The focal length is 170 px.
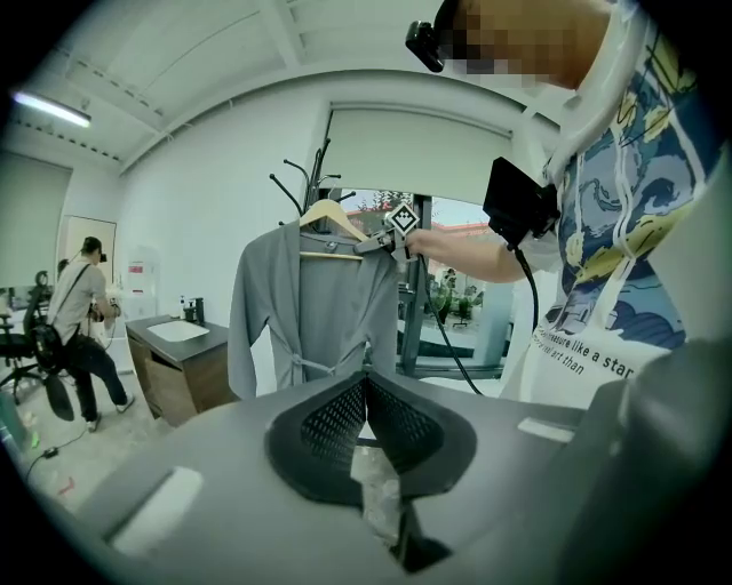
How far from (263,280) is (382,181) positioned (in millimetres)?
1025

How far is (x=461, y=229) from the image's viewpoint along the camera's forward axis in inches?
44.61

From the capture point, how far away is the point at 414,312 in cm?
111.3

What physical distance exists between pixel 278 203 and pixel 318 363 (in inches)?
37.60

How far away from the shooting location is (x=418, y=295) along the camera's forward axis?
43.50 inches

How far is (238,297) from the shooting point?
416 millimetres

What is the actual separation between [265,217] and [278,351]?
0.870m

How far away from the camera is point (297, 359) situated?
0.465 m

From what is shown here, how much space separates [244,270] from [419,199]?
44.92 inches

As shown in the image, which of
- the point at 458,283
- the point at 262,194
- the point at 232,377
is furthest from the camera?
the point at 458,283

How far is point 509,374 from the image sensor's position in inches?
38.76

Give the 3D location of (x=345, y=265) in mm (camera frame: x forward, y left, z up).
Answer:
(499, 60, 71)

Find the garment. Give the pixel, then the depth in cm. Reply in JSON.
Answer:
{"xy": [309, 309], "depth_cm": 49.1}

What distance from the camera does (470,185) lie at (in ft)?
3.345

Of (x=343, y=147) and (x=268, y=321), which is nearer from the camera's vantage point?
(x=268, y=321)

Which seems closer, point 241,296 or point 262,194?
point 241,296

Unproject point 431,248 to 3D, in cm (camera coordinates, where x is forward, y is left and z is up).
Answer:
(47.1, -18.7, 11.9)

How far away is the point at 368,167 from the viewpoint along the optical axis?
1060 mm
